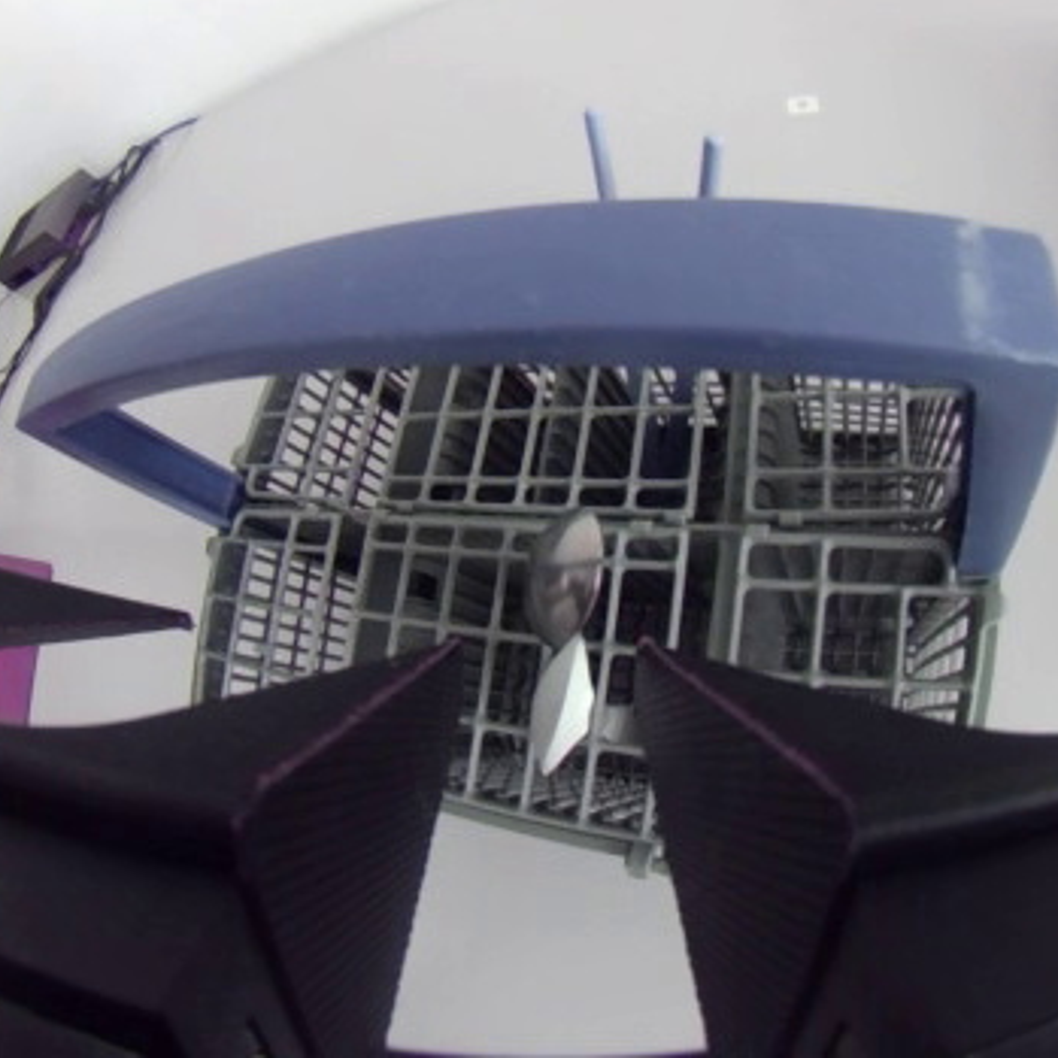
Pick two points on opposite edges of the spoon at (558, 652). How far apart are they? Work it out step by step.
Real size ~ 5.0 cm
Edges: (550, 772), (568, 515)
Size in pixels = sqrt((568 - 550)**2 + (772 - 515)**2) = 258 px
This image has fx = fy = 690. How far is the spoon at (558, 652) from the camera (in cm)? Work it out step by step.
Distance = focal length * real size / size in pixels = 690 * 5.0 / 258 = 13.4 cm
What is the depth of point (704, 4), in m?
0.399
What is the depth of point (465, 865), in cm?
26.0
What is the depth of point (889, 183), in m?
0.294
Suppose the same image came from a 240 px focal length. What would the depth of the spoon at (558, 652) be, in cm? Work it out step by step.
Distance = focal length * real size / size in pixels = 240 * 5.0 / 258 = 4.7 cm
